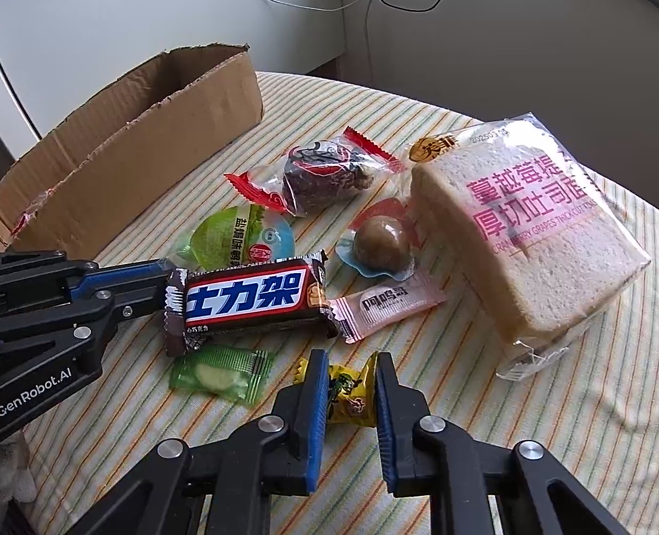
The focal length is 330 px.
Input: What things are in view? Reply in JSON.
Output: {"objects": ["cardboard box", "packaged bread", "dark-wrapped chocolate bar", "red and clear wrapped snack", "green and blue wrapped snack", "round brown item in clear packaging", "pink wrapped candy", "green wrapped candy", "yellow wrapped candy", "striped tablecloth", "black robot grippers"]}
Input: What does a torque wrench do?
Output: A torque wrench tightens a fastener to a chosen torque.
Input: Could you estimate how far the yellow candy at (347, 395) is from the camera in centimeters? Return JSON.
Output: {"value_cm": 11}
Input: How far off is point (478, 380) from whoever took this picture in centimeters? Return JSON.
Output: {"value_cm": 12}
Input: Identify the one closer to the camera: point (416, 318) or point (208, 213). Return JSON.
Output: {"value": "point (416, 318)"}
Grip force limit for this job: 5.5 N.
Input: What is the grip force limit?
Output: The grip force limit is 5.5 N.
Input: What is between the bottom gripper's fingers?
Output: A candy in a yellow wrapper is between the bottom gripper's fingers.
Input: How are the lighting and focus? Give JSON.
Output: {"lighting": "soft, adequate light", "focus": "mostly sharp"}
